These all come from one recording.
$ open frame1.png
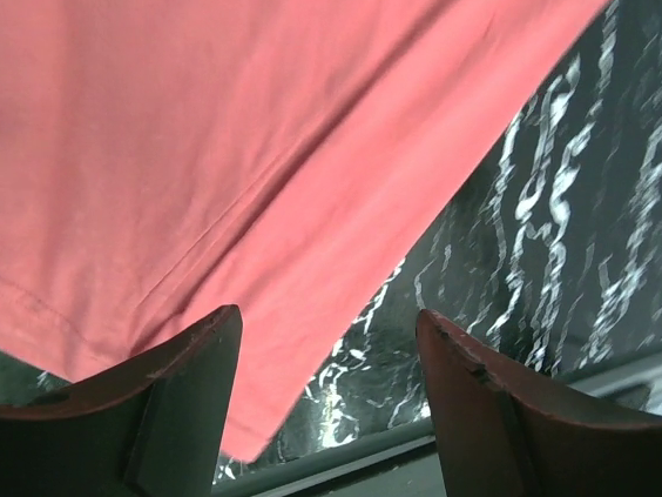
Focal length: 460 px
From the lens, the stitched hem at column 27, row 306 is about 21.6 centimetres away.
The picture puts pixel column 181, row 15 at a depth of 21.0 centimetres.
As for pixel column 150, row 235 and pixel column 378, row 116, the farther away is pixel column 378, row 116.
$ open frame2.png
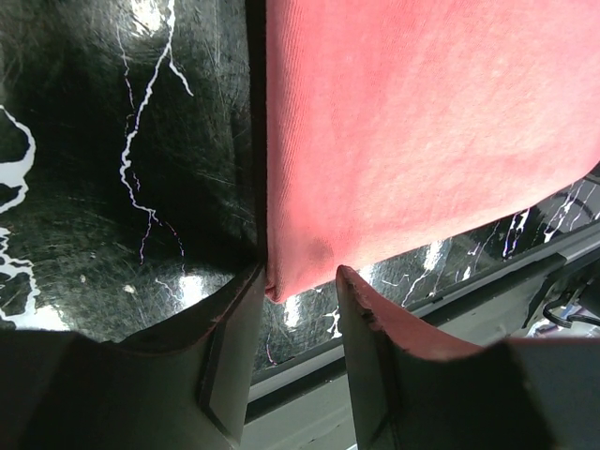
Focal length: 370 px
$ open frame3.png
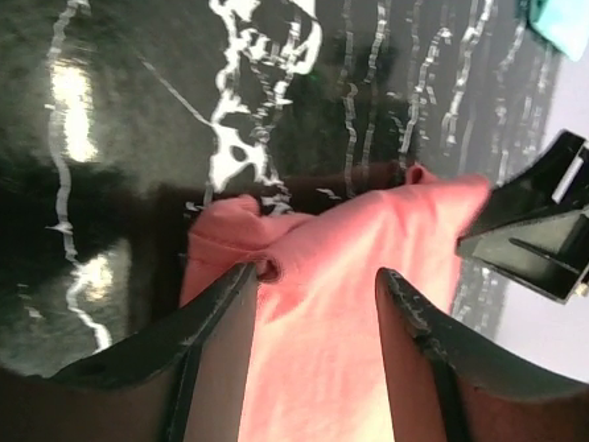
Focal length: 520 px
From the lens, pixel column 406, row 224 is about 24.7 centimetres away.
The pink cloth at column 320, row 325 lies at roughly 19.8 centimetres from the camera.
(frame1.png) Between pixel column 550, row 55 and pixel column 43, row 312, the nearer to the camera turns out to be pixel column 43, row 312.
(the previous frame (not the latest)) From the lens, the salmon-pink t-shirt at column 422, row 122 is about 13.7 centimetres away.
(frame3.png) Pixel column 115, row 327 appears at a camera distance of 15.4 centimetres.
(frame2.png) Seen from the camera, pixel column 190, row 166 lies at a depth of 11.3 centimetres.
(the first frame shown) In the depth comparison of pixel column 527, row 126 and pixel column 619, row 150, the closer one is pixel column 527, row 126.
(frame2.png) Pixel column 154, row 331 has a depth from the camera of 8.0 centimetres.
